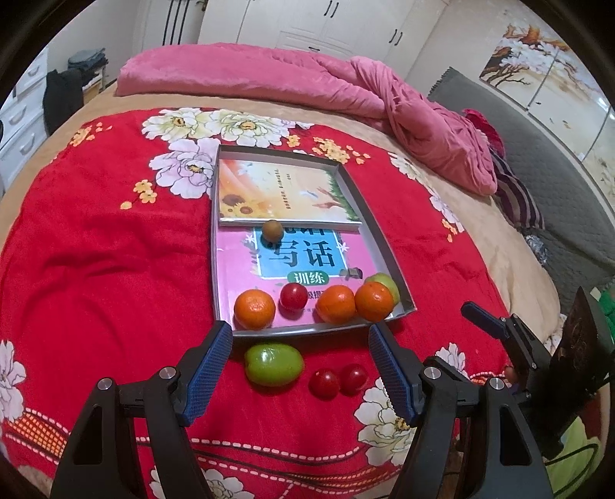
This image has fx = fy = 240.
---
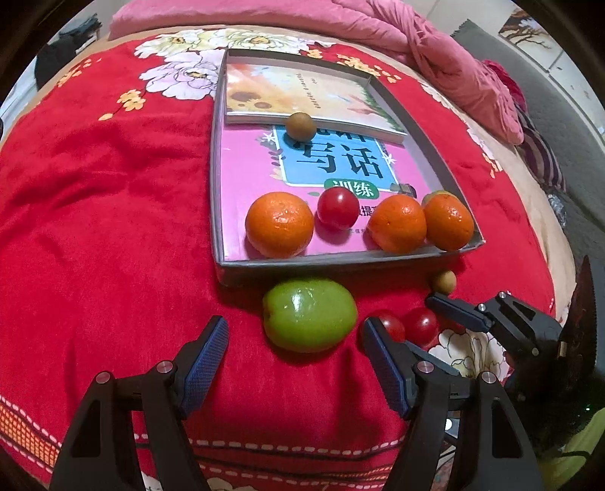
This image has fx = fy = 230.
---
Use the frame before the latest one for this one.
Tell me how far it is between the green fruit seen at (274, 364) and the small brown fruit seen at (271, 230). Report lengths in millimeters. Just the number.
151
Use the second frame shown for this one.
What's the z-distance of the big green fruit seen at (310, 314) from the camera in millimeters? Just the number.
109
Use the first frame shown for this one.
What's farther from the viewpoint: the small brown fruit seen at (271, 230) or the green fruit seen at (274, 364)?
small brown fruit
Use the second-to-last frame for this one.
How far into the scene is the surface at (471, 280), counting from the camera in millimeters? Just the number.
392
